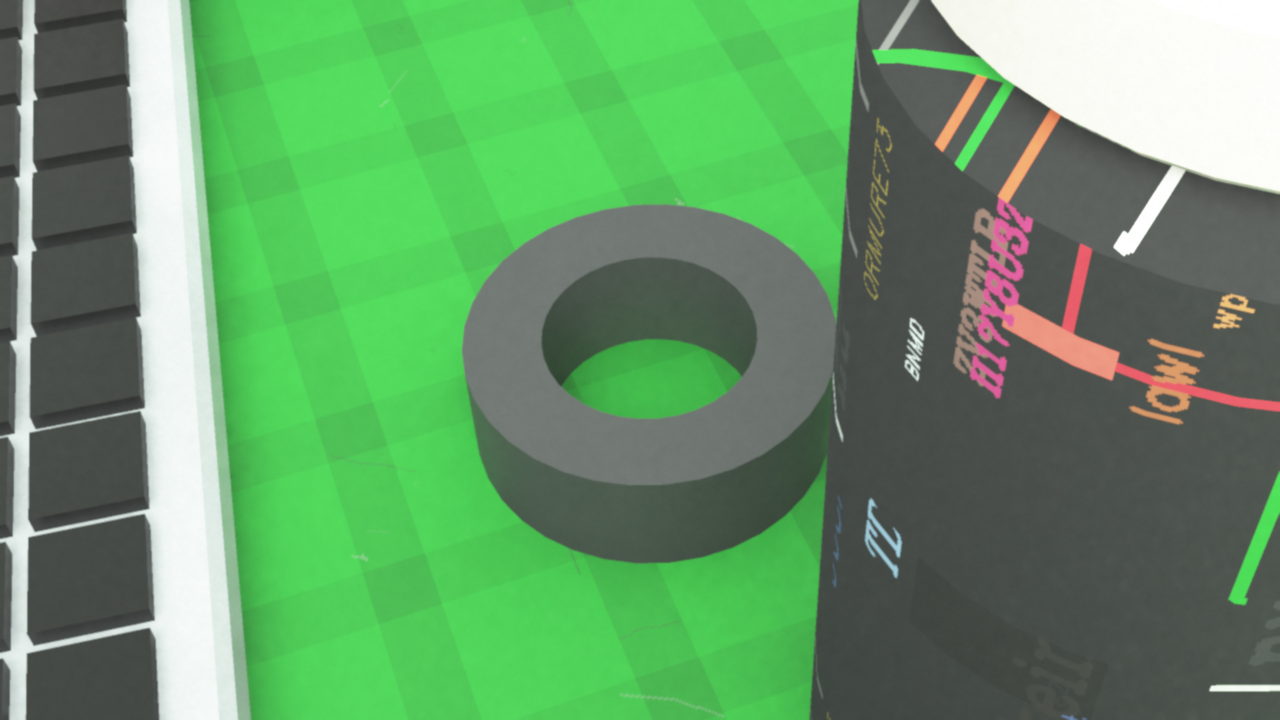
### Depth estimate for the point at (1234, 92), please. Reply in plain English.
The estimated depth of the point at (1234, 92) from the camera is 0.101 m.

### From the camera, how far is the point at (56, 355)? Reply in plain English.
The point at (56, 355) sits 0.258 m from the camera.

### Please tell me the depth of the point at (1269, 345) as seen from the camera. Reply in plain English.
From where the picture was taken, the point at (1269, 345) is about 0.111 m away.

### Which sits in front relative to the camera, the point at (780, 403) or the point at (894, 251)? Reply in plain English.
Between the point at (780, 403) and the point at (894, 251), the one closer to the camera is the point at (894, 251).

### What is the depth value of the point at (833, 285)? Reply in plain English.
From the viewpoint of this photo, the point at (833, 285) is 0.284 m away.

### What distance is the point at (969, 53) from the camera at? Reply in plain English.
The distance between the camera and the point at (969, 53) comes out to 0.119 m.

